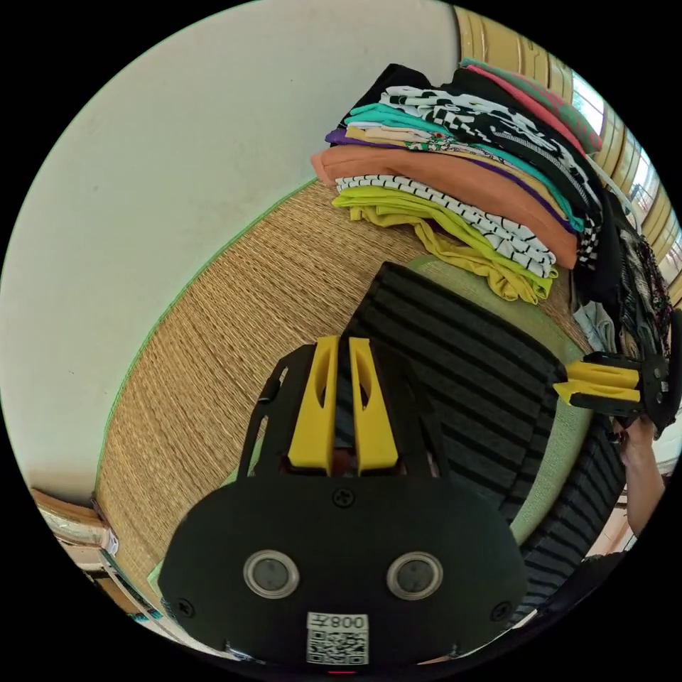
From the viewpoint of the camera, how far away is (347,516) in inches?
1.68

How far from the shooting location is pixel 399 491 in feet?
0.16

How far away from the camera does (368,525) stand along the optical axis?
1.59 inches

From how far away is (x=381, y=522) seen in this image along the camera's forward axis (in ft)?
0.13

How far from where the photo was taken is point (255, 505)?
4.3 cm

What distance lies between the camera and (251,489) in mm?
47

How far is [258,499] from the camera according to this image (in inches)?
1.77

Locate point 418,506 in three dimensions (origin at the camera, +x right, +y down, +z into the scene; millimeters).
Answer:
(21, 45, 44)

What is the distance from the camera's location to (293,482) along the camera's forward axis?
0.05m

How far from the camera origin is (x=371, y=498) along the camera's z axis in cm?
4.7
